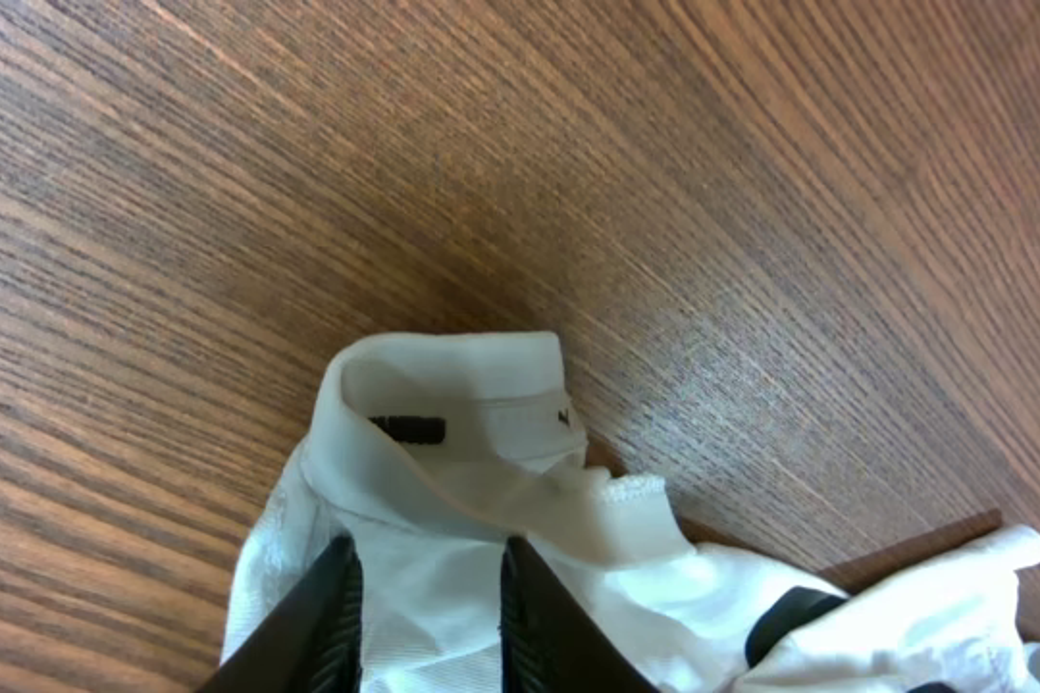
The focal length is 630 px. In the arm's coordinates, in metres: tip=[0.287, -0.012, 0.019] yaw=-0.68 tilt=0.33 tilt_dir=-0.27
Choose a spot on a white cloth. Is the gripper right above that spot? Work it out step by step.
White cloth: pixel (428, 501)
Spot straight below the gripper: (400, 506)
Offset right in the picture ≈ 0.005 m
Offset up in the picture ≈ 0.000 m
Picture right, in the arm's axes = (cos(yaw), sin(yaw)) = (cos(-0.68), sin(-0.68)) = (0.778, -0.629)
Picture up, in the arm's axes = (-sin(yaw), cos(yaw)) = (0.629, 0.778)
Move = offset right * picture right + offset up * picture up = 0.005 * (0.778, -0.629) + 0.000 * (0.629, 0.778) = (0.004, -0.003) m
New position = tip + move = (0.287, -0.012) + (0.004, -0.003) = (0.291, -0.015) m
Distance to move = sqrt(0.004^2 + (-0.003)^2) = 0.005 m
Lined up (within 0.02 m)? 0.005 < 0.02, so yes
